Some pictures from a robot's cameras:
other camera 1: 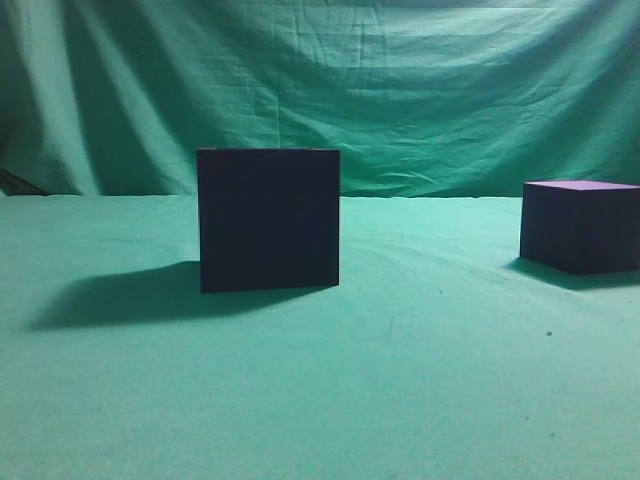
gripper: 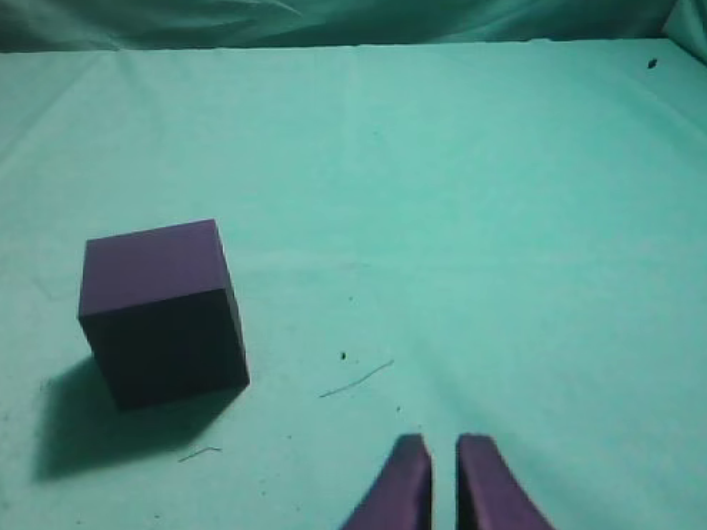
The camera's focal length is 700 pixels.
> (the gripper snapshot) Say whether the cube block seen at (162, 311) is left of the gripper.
yes
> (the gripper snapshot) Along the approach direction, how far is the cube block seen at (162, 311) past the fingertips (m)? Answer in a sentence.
Along the gripper's pointing direction, the cube block seen at (162, 311) lies ahead of the fingertips by 0.152 metres.
